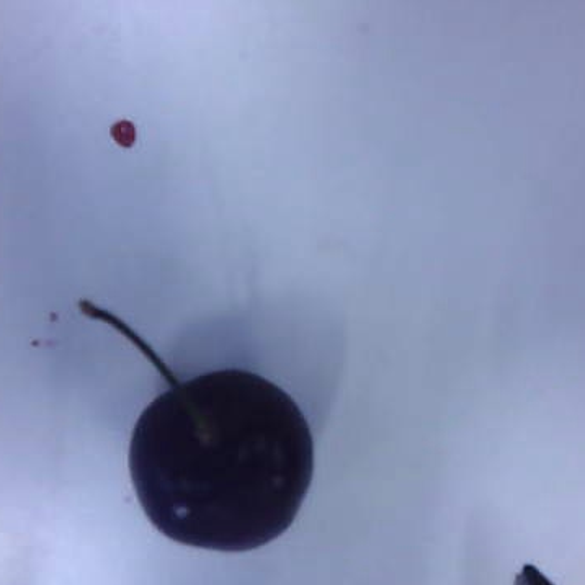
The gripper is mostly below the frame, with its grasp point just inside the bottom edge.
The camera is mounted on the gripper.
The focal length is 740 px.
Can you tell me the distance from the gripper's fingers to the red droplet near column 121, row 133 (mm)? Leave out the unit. 75
